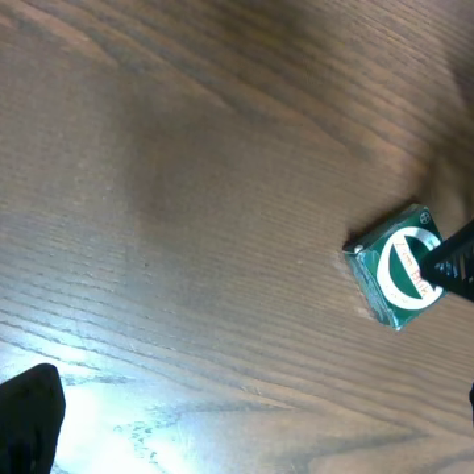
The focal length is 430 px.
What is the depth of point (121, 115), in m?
0.257
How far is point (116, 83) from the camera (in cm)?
25.6
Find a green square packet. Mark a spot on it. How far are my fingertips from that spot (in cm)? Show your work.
Where the fingertips would meet: pixel (259, 389), depth ≈ 9.5 cm
Green square packet: pixel (385, 254), depth ≈ 28.1 cm
Ahead = object depth - fingertip depth = 28.1 - 9.5 = 18.6 cm
Right of the fingertips ≈ 8.1 cm
Down from the fingertips ≈ -2.3 cm
Distance = sqrt(ahead^2 + right^2 + down^2) = sqrt(18.6^2 + 8.1^2 + (-2.3)^2) = 20.4 cm
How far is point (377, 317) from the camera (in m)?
0.309
